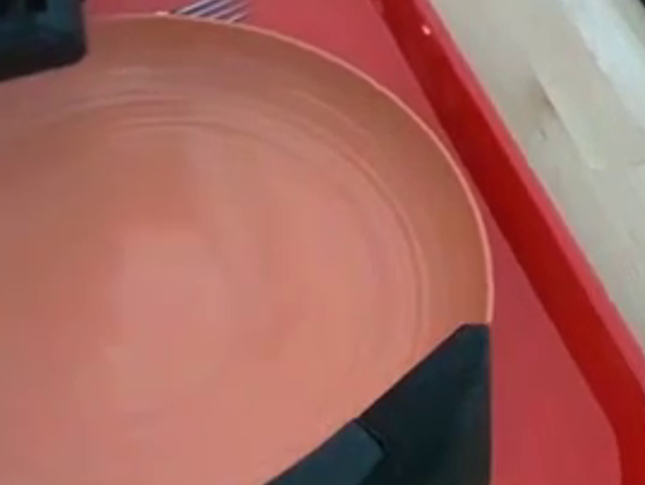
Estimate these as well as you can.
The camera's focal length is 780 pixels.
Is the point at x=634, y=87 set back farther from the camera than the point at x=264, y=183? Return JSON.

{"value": true}

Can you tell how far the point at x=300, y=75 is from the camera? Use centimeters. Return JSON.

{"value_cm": 36.9}

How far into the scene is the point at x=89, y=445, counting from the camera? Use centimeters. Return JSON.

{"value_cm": 28.7}

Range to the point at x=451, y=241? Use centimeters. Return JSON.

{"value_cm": 33.1}

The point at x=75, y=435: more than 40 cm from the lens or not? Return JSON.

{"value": false}

